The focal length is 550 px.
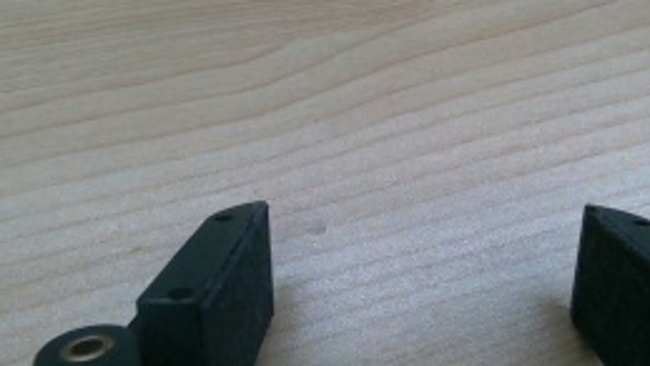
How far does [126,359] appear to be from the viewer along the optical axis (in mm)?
62

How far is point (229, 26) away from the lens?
153 millimetres

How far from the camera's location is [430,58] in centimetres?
14.2

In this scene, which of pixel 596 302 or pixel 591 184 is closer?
pixel 596 302

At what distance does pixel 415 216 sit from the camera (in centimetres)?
11.7

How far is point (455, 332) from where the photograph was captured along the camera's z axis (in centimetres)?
10.2

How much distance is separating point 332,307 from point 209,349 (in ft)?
0.145

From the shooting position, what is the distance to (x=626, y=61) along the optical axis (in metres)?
0.137

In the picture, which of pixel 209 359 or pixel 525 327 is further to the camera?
pixel 525 327

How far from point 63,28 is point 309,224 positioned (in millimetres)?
93

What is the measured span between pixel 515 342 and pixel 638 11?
105mm

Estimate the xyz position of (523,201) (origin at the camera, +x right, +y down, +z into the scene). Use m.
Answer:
(0.044, 0.004, 0.117)

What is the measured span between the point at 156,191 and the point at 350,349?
5.6 cm

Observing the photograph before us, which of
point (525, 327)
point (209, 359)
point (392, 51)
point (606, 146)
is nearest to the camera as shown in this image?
point (209, 359)

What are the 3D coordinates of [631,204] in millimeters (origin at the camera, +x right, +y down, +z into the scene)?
(67, 5, 114)

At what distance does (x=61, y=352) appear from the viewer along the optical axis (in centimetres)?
6.5

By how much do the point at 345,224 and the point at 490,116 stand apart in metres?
0.046

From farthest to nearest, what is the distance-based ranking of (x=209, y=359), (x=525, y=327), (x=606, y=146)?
(x=606, y=146)
(x=525, y=327)
(x=209, y=359)

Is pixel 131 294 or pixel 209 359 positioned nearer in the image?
pixel 209 359

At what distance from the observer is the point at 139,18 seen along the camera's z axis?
157mm

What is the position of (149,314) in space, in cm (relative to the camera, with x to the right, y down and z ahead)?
(-2.1, 1.6, 6.6)

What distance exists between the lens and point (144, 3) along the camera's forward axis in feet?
0.525

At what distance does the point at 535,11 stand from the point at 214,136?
0.307 ft
